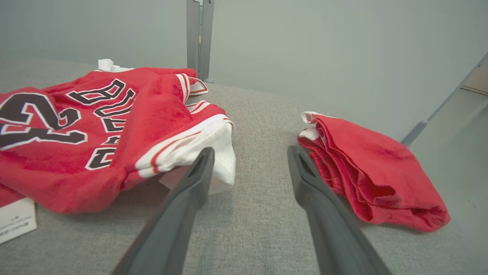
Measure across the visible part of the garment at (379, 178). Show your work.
Actual size ≈ 18.0 cm
Edges: (316, 113), (429, 231)
Size in the image = √((429 − 316)² + (231 − 113)²) = 163 px
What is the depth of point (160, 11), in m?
0.537
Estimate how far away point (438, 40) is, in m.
0.588
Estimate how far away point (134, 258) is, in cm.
5.3
